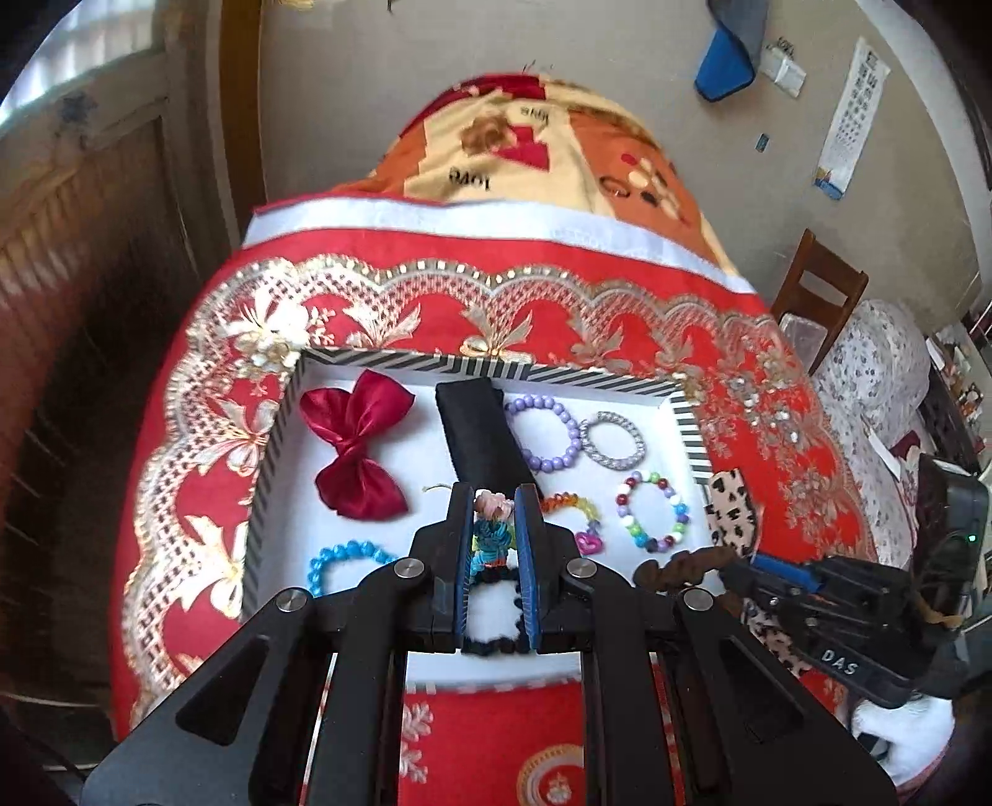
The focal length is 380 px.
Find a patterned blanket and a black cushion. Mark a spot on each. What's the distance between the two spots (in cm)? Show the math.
Patterned blanket: pixel (546, 148), depth ~ 42.8 cm
Black cushion: pixel (481, 433), depth ~ 26.3 cm
Gap across the image ~ 37.5 cm
Depth gap = 42.8 - 26.3 = 16.5 cm
Straight-line distance = sqrt(gap across the image**2 + depth gap**2) = sqrt(37.5**2 + 16.5**2) = 41.0 cm
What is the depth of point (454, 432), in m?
0.269
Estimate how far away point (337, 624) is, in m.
0.064
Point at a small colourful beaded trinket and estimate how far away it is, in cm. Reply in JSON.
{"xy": [493, 527], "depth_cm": 12.1}
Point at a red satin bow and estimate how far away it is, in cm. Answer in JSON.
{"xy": [357, 442], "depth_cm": 24.9}
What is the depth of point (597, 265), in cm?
40.2
